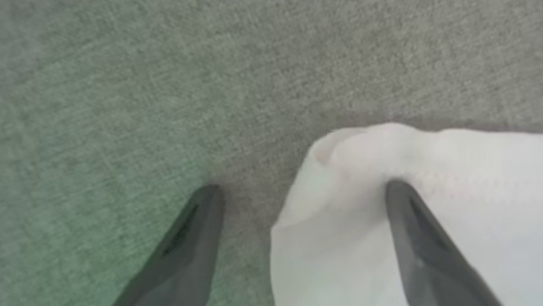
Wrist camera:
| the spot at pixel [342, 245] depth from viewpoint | 10.1 cm |
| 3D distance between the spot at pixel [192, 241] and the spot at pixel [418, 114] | 5.7 cm |
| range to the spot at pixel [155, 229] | 10.2 cm |
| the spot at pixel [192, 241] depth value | 8.3 cm |
